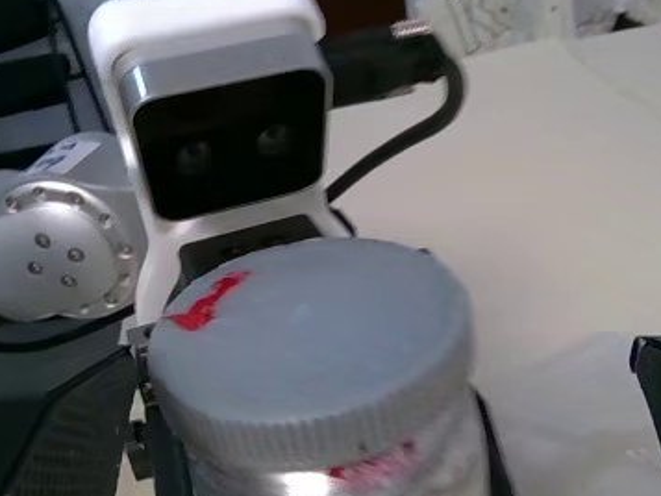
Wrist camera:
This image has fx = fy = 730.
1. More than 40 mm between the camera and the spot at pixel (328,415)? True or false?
True.
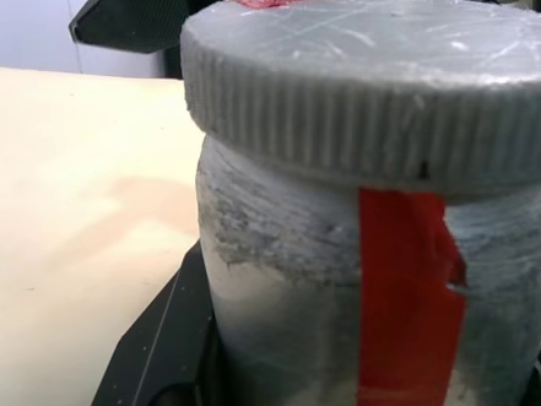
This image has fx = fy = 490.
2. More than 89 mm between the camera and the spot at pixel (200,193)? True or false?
False.
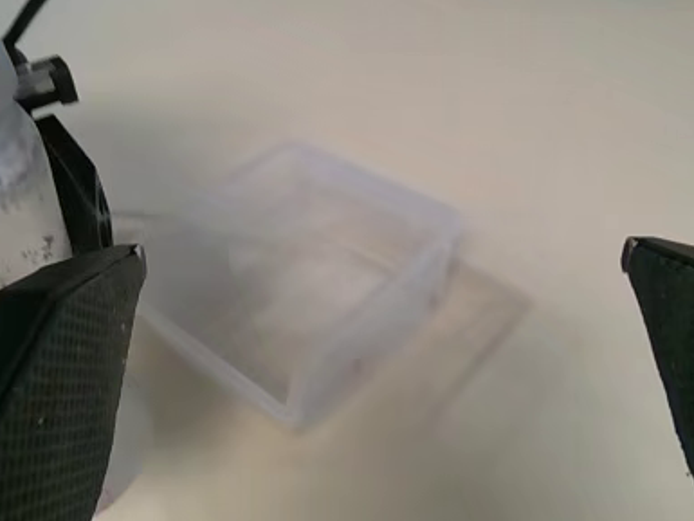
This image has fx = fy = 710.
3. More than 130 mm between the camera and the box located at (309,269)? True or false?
True.
